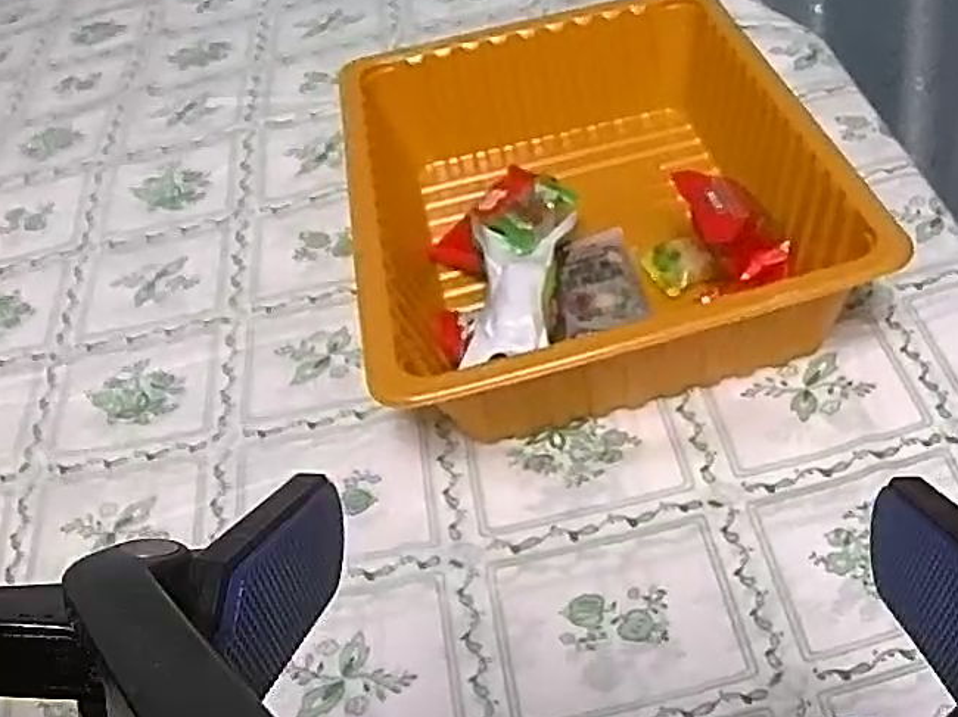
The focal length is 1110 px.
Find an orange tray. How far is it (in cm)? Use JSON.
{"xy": [606, 99], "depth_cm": 63.3}
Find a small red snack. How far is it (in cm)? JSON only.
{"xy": [728, 218], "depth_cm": 47.5}
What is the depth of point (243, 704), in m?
0.068
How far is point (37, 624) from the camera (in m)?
0.080
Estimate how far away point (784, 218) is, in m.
0.518
